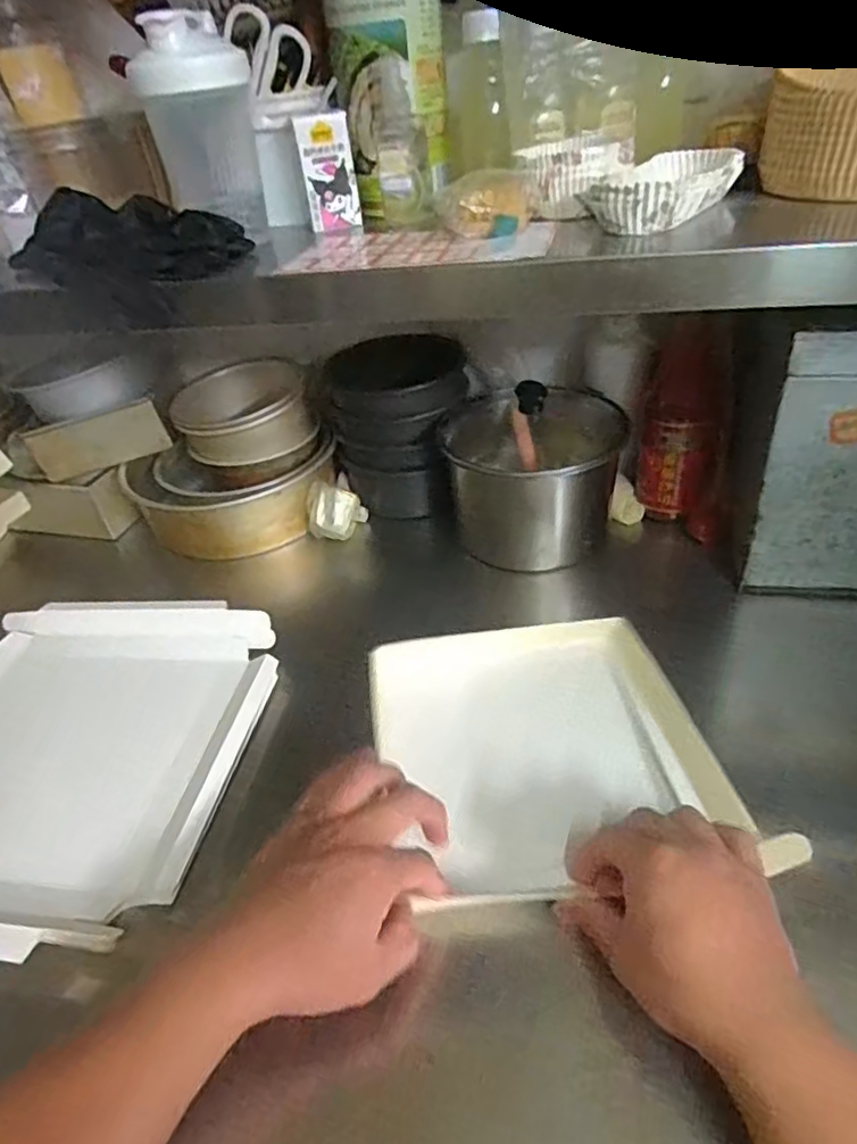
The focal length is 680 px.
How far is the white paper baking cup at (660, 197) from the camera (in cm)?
51.7
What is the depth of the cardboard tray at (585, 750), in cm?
51.8
